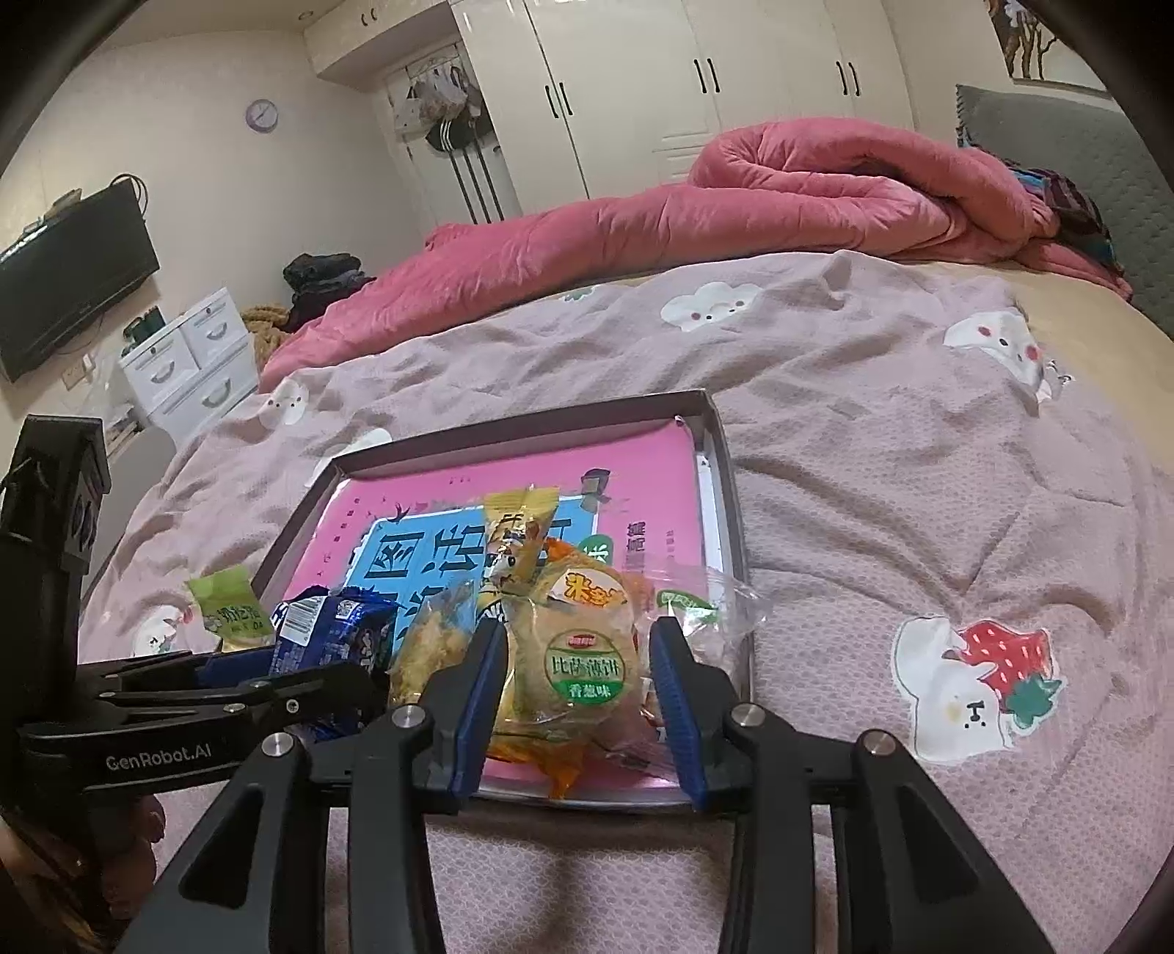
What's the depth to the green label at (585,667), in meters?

0.130 meters

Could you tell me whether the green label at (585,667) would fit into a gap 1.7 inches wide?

yes

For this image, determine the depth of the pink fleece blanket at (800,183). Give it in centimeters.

57.9 centimeters

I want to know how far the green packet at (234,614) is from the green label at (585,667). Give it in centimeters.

19.7 centimeters

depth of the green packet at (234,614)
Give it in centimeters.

18.6 centimeters

